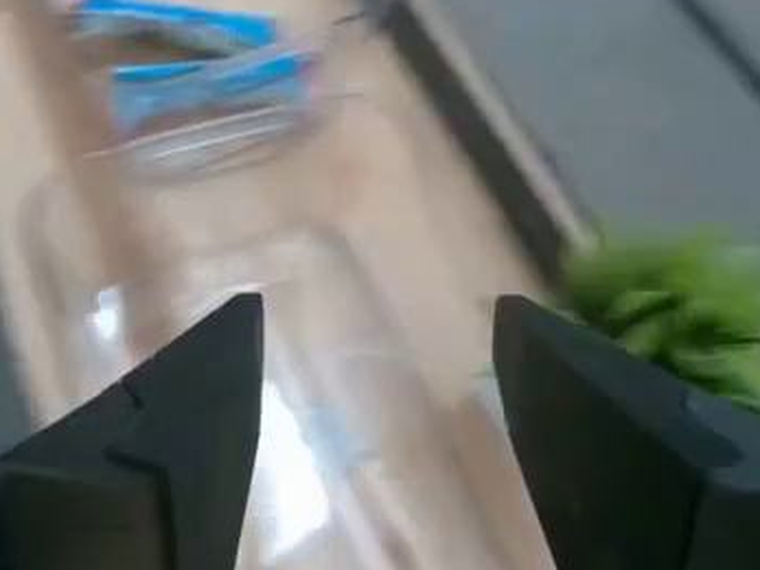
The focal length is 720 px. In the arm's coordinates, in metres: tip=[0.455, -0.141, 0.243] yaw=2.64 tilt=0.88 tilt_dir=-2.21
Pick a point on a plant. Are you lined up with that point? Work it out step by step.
Plant: at (688, 297)
Spot straight below the gripper: (245, 505)
Offset right in the image: about 0.152 m
Offset up in the image: about 0.060 m
Image right, in the arm's axes = (cos(yaw), sin(yaw)) = (cos(2.64), sin(2.64)) = (-0.877, 0.481)
Image up, in the arm's axes = (-sin(yaw), cos(yaw)) = (-0.481, -0.877)
Move = offset right * image right + offset up * image up = 0.152 * (-0.877, 0.481) + 0.060 * (-0.481, -0.877) = (-0.162, 0.020) m
New position = tip + move = (0.455, -0.141) + (-0.162, 0.020) = (0.293, -0.121) m
Distance to move = sqrt((-0.162)^2 + 0.020^2) = 0.163 m
Lined up (within 0.02 m)? 0.163 >= 0.02, so no
